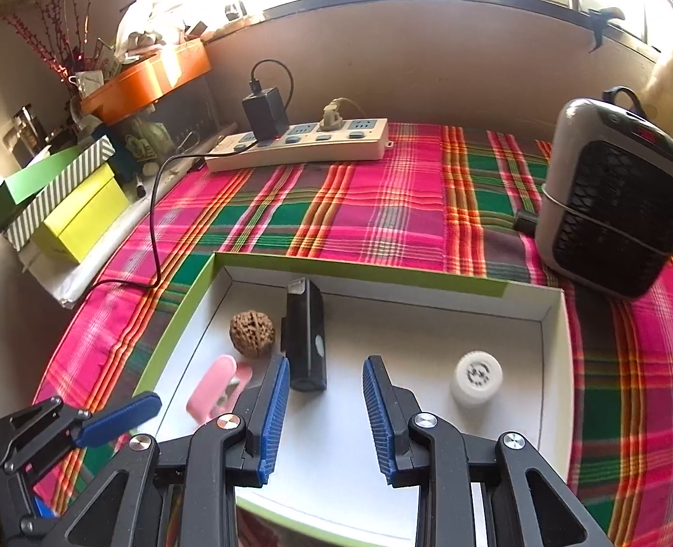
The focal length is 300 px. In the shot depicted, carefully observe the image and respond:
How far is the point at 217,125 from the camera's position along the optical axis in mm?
533

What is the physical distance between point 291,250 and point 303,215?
0.047m

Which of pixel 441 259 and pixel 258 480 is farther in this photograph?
pixel 441 259

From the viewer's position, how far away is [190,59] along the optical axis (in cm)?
38.1

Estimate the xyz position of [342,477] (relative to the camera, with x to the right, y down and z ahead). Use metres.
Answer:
(0.004, 0.107, 0.131)

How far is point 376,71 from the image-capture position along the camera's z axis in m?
0.395

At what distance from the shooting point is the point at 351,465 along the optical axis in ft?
0.441

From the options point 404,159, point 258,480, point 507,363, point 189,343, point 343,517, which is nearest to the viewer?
point 258,480

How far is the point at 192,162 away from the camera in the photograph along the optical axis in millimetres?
447

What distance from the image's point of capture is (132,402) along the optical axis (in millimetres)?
122

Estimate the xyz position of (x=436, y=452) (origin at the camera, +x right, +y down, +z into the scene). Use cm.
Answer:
(2.6, 4.5, 6.3)

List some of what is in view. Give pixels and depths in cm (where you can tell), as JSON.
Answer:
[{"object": "white power strip", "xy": [306, 145], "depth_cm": 33.3}, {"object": "brown walnut", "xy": [252, 331], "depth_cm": 17.2}, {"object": "small grey heater", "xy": [611, 196]}, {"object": "black charger", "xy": [265, 112], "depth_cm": 33.0}, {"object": "shallow box", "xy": [355, 266], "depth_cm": 17.9}, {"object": "white round cap", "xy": [476, 378], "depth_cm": 13.4}]

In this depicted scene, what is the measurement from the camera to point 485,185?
0.268 m

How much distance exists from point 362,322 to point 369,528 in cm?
12.5

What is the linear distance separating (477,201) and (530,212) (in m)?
0.052

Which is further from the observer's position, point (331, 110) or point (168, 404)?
point (331, 110)

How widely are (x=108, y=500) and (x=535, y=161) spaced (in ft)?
1.421

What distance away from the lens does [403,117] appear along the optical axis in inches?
17.14
